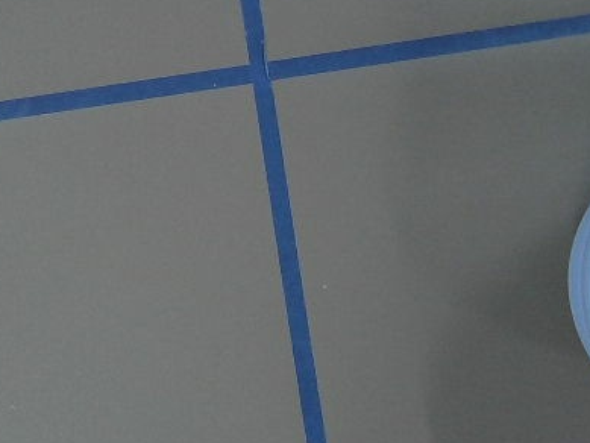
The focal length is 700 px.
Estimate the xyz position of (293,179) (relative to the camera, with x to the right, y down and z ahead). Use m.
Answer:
(-0.001, -0.022, 0.366)

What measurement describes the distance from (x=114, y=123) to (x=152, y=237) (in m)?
0.062

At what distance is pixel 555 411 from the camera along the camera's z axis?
1.235 feet

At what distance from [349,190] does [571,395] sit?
154 millimetres

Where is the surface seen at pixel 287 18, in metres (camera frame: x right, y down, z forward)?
(-0.004, -0.105, 0.367)

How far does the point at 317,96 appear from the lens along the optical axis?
36.8 centimetres

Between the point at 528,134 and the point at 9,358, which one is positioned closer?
the point at 9,358

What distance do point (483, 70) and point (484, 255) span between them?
95mm

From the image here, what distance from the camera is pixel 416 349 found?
37.0 cm

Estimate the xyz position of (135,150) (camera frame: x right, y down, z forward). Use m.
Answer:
(-0.082, -0.037, 0.359)

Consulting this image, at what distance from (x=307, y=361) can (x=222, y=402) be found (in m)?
0.049

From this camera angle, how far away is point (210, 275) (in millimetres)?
361

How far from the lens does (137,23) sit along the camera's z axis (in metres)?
0.360

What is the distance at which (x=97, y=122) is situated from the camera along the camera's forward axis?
1.171 ft

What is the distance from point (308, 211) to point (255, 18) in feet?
0.340

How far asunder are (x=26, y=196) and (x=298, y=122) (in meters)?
0.146

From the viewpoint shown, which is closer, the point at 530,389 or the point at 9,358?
the point at 9,358

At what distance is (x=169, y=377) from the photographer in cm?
35.8

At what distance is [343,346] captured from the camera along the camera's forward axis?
1.202 ft

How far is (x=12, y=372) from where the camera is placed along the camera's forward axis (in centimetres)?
35.1
